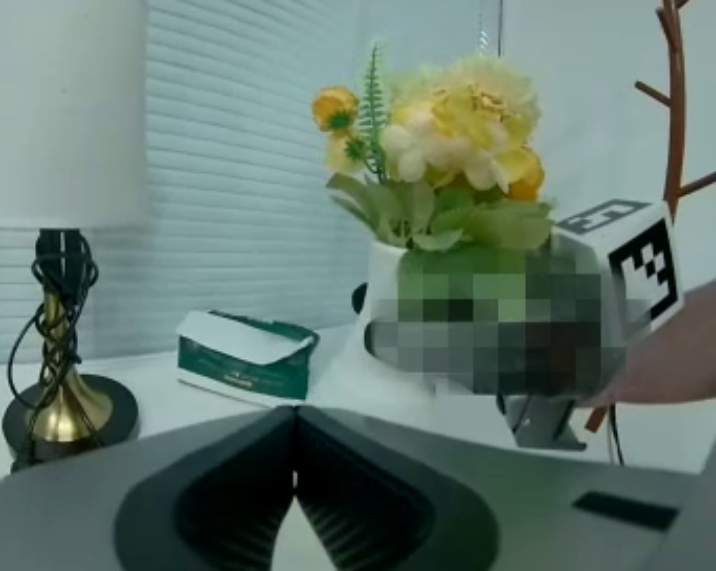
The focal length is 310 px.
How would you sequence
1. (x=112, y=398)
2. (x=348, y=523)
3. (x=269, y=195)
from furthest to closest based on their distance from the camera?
(x=269, y=195), (x=112, y=398), (x=348, y=523)

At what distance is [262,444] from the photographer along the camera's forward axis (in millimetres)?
87

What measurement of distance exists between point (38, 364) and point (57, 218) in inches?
12.21

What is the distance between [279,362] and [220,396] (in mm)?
89

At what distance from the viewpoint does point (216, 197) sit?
38.6cm

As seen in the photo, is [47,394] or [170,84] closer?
[47,394]

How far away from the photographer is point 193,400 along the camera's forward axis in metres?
0.315

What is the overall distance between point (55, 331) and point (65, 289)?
37mm

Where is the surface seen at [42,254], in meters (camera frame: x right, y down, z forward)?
(-0.225, -0.017, 0.158)

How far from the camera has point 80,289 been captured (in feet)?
0.606

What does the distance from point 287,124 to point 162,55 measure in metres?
0.203

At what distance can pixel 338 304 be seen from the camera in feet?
2.010

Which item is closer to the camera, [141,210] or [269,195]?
[141,210]

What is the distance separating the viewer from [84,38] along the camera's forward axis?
0.100m

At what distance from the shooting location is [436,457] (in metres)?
0.081

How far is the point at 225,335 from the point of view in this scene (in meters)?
0.332

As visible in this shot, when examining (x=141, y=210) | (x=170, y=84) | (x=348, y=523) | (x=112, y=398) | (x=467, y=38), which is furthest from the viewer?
(x=467, y=38)

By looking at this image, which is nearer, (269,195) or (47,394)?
(47,394)

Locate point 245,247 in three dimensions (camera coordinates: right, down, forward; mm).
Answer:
(-164, -55, 442)

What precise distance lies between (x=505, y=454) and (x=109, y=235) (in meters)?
0.412

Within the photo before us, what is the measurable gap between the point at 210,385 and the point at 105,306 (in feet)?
0.567

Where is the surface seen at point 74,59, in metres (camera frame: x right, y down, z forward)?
(-0.147, -0.121, 0.099)

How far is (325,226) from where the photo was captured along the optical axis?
0.536 meters
